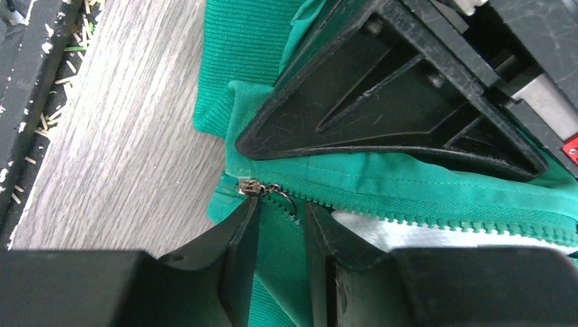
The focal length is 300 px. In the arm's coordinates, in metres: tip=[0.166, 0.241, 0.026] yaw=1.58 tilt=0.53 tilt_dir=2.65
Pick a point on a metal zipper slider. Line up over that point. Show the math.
Metal zipper slider: pixel (251, 187)
Going straight down, the gripper lands at: (279, 202)
Gap right in the picture ≈ -0.013 m
Gap up in the picture ≈ 0.010 m
Picture right, in the arm's axes = (cos(yaw), sin(yaw)) = (cos(1.58), sin(1.58)) = (-0.009, 1.000)
Picture up, in the arm's axes = (-sin(yaw), cos(yaw)) = (-1.000, -0.009)
Move = gap right × picture right + gap up × picture up = -0.013 × (-0.009, 1.000) + 0.010 × (-1.000, -0.009) = (-0.010, -0.013) m
New position = tip + move = (0.166, 0.241) + (-0.010, -0.013) = (0.156, 0.228) m
Length of the move = √((-0.010)² + (-0.013)²) = 0.016 m
Lined up before the move (within 0.02 m)? 0.016 < 0.02, so yes
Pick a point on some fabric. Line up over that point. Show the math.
Fabric: pixel (396, 189)
Going straight down, the gripper lands at: (279, 202)
Gap right in the picture ≈ 0.041 m
Gap up in the picture ≈ 0.020 m
Picture right, in the arm's axes = (cos(yaw), sin(yaw)) = (cos(1.58), sin(1.58)) = (-0.009, 1.000)
Picture up, in the arm's axes = (-sin(yaw), cos(yaw)) = (-1.000, -0.009)
Move = gap right × picture right + gap up × picture up = 0.041 × (-0.009, 1.000) + 0.020 × (-1.000, -0.009) = (-0.020, 0.041) m
New position = tip + move = (0.166, 0.241) + (-0.020, 0.041) = (0.146, 0.282) m
Length of the move = √((-0.020)² + 0.041²) = 0.046 m
Lined up before the move (within 0.02 m)? 0.046 ≥ 0.02, so no
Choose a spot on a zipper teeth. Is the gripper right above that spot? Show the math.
Zipper teeth: pixel (555, 235)
Going straight down, the gripper lands at: (279, 202)
Gap right in the picture ≈ 0.088 m
Gap up in the picture ≈ 0.010 m (measured parallel to the ground, though from here the point appears below the landing spot)
Picture right, in the arm's axes = (cos(yaw), sin(yaw)) = (cos(1.58), sin(1.58)) = (-0.009, 1.000)
Picture up, in the arm's axes = (-sin(yaw), cos(yaw)) = (-1.000, -0.009)
Move = gap right × picture right + gap up × picture up = 0.088 × (-0.009, 1.000) + 0.010 × (-1.000, -0.009) = (-0.011, 0.088) m
New position = tip + move = (0.166, 0.241) + (-0.011, 0.088) = (0.155, 0.329) m
Length of the move = √((-0.011)² + 0.088²) = 0.089 m
Lined up (within 0.02 m)? 0.089 ≥ 0.02, so no
